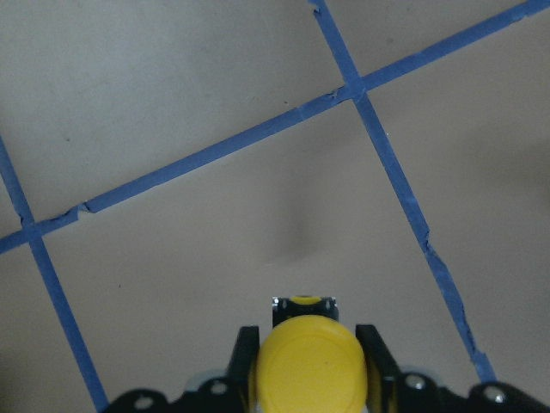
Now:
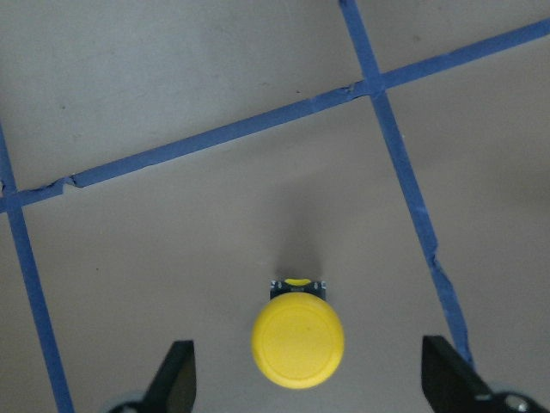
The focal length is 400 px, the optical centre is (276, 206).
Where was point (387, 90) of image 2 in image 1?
[368, 92]
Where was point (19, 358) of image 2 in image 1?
[58, 375]
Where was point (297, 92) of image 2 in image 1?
[285, 102]
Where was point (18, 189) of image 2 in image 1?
[36, 220]
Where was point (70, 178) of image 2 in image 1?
[84, 205]
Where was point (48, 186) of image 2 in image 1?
[63, 214]
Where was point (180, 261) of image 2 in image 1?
[195, 271]
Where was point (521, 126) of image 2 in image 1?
[494, 113]
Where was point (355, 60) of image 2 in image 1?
[335, 67]
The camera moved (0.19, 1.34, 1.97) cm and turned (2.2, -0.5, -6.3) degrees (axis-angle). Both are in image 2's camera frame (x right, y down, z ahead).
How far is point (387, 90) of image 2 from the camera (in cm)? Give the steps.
In image 1: (368, 92)
Lens distortion: small
Corrected for the turn = (368, 92) rotated by (-2.2, 0.5, 6.3) degrees = (382, 119)
Disparity in y = 119 - 90 = 29 px
Pixels from centre = 119 - 206 = -87 px
Depth = (focal length * move down - pixels from centre * move ahead) / disparity = (400 * 1.34 - (-87) * 1.97) / 29 = (536 - (-171.39)) / 29 = 707.39 / 29 = 24.4 cm
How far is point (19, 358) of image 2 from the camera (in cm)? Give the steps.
In image 1: (58, 375)
Lens distortion: small
Corrected for the turn = (58, 375) rotated by (-2.2, 0.5, 6.3) degrees = (41, 367)
Disparity in x = 41 - 19 = 22 px
Pixels from centre = 41 - 276 = -235 px
Depth = (focal length * move right - pixels from centre * move ahead) / disparity = (400 * 0.19 - (-235) * 1.97) / 22 = (76 - (-462.95)) / 22 = 538.95 / 22 = 24.5 cm
